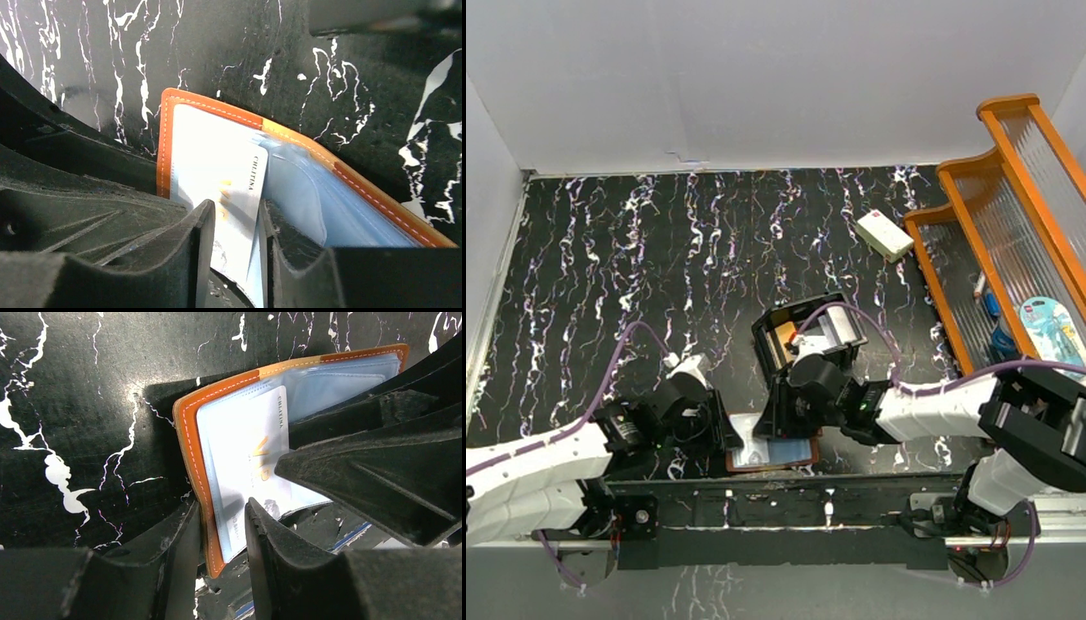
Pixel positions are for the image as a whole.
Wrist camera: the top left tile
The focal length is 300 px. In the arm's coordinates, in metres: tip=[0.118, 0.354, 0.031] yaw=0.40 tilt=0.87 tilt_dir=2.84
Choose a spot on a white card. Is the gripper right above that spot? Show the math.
White card: pixel (220, 177)
Spot straight below the gripper: (239, 203)
Offset right in the picture ~ -0.012 m
Offset up in the picture ~ 0.012 m
Picture right, in the arm's axes = (cos(yaw), sin(yaw)) = (cos(0.40), sin(0.40)) = (0.921, 0.389)
Picture up, in the arm's axes = (-sin(yaw), cos(yaw)) = (-0.389, 0.921)
Move = offset right * picture right + offset up * picture up = -0.012 * (0.921, 0.389) + 0.012 * (-0.389, 0.921) = (-0.016, 0.006) m
Goal = tip + move = (0.118, 0.354) + (-0.016, 0.006) = (0.102, 0.360) m
Length of the move = sqrt((-0.016)**2 + 0.006**2) = 0.017 m
Lined up (within 0.02 m)? 0.017 < 0.02, so yes
